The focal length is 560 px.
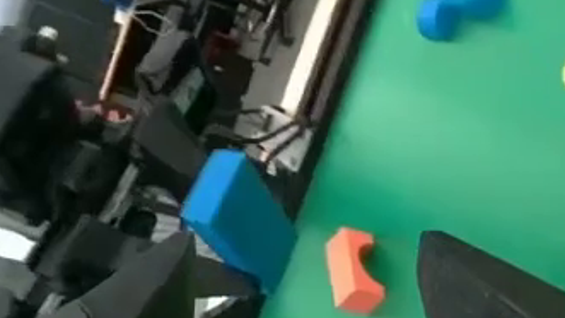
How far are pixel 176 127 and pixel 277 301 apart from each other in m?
0.388

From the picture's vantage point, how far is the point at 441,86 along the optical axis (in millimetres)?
449

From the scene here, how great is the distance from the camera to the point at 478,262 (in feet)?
0.294

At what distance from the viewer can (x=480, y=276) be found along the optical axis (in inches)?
3.31

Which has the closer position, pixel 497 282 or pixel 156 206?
pixel 497 282

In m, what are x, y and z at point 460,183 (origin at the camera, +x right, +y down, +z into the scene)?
(0.123, 0.017, 0.394)

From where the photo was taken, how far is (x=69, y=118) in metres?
0.239

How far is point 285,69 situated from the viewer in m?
3.237

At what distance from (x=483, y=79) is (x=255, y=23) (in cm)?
335.8

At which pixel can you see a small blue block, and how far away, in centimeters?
[451,9], 43.9 centimeters

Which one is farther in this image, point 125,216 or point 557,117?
point 557,117

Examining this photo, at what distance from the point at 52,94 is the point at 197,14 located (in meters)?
3.475

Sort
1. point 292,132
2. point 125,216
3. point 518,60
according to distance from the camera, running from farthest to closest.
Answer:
point 292,132, point 518,60, point 125,216

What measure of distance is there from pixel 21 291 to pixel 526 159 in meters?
0.291

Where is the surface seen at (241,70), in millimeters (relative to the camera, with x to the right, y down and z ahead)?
(-286, -600, 3770)

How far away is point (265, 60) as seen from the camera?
3614mm

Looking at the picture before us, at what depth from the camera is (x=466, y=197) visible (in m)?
0.384

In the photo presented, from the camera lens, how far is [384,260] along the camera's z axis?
17.65 inches
